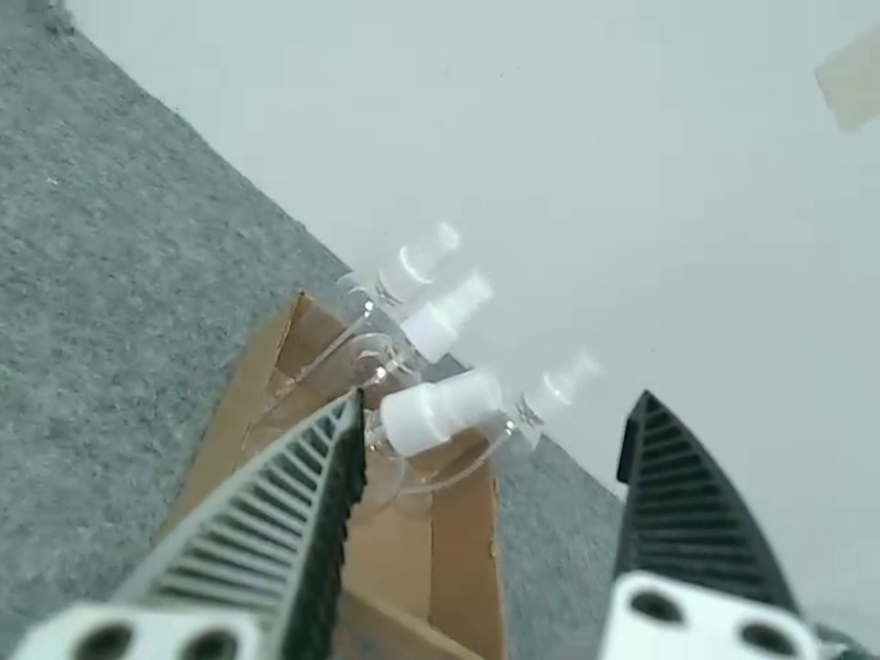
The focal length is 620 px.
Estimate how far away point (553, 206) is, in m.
0.474
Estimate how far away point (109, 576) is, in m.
0.221
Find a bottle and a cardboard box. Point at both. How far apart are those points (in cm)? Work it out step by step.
Bottle: pixel (417, 418), depth: about 21.0 cm
Cardboard box: pixel (422, 598), depth: about 34.2 cm
Offset in the image plane: about 11.7 cm
Depth offset = 34.2 - 21.0 = 13.2 cm
Distance = sqrt(offset in the image plane^2 + depth offset^2) = sqrt(11.7^2 + 13.2^2) = 17.6 cm
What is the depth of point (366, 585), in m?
0.314
